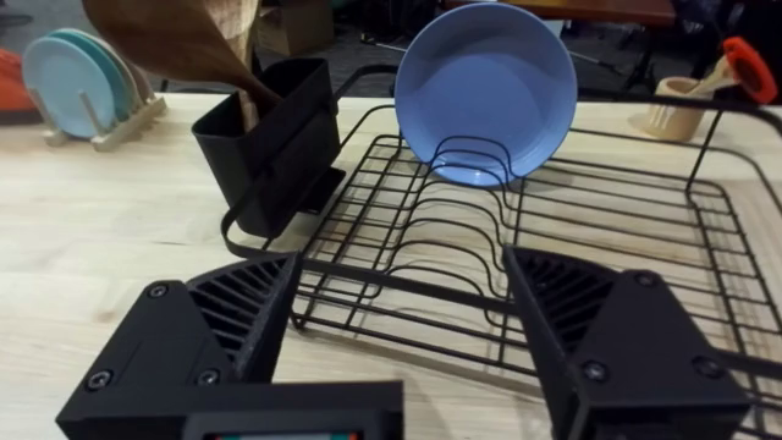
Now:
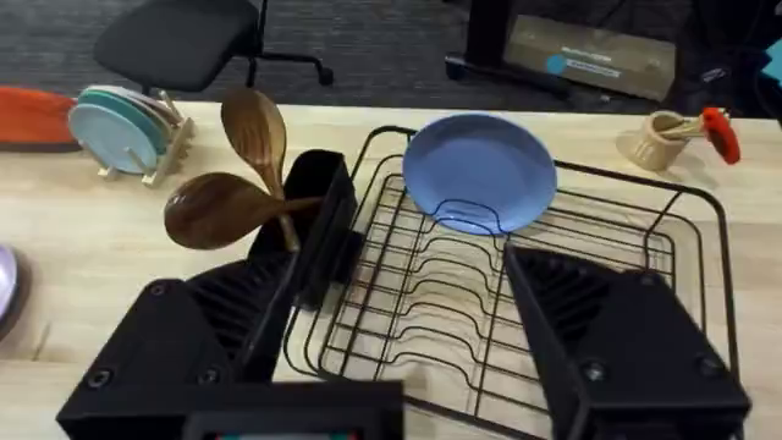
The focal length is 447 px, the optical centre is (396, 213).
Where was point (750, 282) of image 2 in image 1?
out of view
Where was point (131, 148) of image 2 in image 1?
[86, 92]
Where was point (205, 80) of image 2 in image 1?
hidden
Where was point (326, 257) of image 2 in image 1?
[297, 166]
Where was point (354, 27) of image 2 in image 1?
hidden
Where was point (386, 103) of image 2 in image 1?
hidden
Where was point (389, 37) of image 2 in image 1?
hidden
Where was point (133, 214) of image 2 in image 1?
[71, 172]
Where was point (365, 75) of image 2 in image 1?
hidden
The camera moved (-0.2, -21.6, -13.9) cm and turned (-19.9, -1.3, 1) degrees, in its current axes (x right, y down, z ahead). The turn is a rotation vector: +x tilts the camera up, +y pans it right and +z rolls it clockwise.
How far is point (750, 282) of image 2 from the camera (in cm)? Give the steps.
Same point in image 1: out of view, so can't triangulate
Depth by eye ≈ 53.2 cm
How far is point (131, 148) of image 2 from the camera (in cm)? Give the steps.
Same point in image 1: (86, 92)
Lens distortion: small
With the camera's turn undone = (86, 92) rotated by (19.9, 1.3, -1) degrees = (45, -90)
Disparity in y = -90 − 148 = -238 px
Pixels from centre = -90 − 213 = -303 px
Depth = (focal length × move down − pixels from centre × move ahead) ÷ disparity = (447 × (-21.6) − (-303) × (-13.9)) ÷ (-238) = (-9655.2 − 4211.7) ÷ (-238) = -13866.9 ÷ (-238) = 58.3 cm
